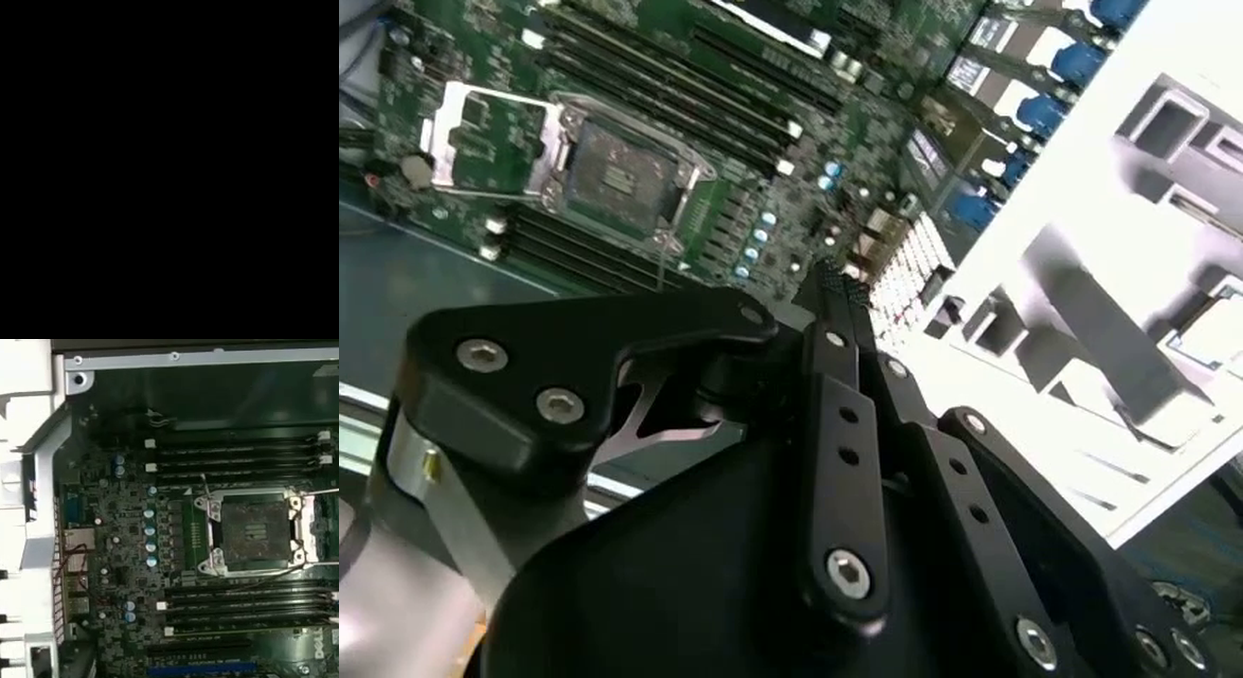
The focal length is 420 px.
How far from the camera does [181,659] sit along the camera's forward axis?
35.1 cm

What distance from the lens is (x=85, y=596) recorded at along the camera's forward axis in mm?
335

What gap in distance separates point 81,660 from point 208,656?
116 mm

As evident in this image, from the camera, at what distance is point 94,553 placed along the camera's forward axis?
0.355m

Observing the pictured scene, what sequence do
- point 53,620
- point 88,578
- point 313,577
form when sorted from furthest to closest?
1. point 313,577
2. point 88,578
3. point 53,620

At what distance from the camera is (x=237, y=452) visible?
0.375 metres

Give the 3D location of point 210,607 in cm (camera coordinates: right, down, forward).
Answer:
(3.5, 8.5, 35.9)

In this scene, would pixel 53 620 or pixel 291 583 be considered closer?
pixel 53 620

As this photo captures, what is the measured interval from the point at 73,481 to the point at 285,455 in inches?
7.26

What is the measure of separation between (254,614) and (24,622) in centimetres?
21.9

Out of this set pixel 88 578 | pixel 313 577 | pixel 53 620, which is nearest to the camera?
pixel 53 620

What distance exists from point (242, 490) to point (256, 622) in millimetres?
114

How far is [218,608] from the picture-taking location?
0.359 metres

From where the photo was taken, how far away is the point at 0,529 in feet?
1.213

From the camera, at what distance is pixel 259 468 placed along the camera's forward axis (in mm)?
375

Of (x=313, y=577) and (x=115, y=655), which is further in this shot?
(x=313, y=577)

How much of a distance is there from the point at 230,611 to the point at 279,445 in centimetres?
15.0

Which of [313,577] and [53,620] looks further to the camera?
[313,577]

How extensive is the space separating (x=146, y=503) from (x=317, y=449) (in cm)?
15.2

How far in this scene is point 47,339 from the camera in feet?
0.711

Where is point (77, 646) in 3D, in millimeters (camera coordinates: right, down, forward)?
(-73, 109, 319)

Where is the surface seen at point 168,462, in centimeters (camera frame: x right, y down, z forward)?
(-0.2, -3.9, 36.7)

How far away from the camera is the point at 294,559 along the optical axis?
1.204 feet
